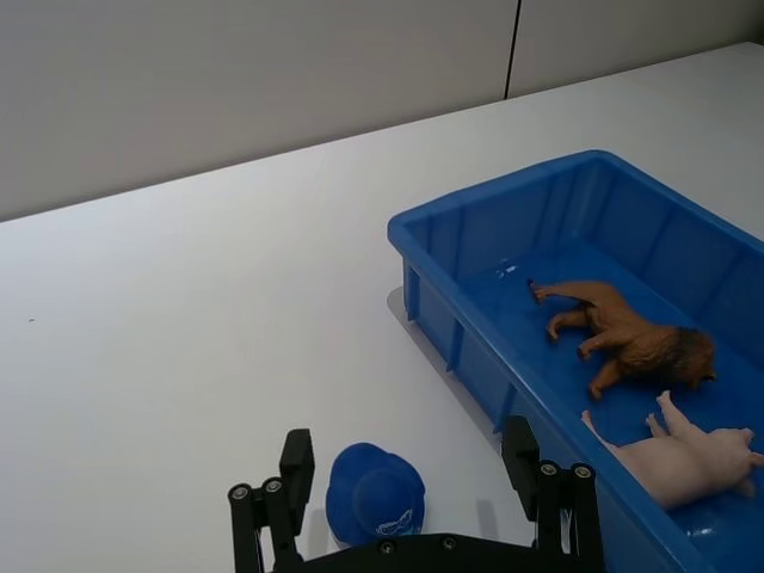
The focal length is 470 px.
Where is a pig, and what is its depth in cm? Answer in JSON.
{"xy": [685, 464], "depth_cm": 21.0}
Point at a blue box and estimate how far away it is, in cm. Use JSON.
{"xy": [581, 215], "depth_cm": 35.8}
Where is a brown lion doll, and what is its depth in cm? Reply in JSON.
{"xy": [646, 349], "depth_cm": 25.5}
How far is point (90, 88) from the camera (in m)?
0.382
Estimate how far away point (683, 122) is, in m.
0.517
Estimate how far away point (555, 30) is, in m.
0.543
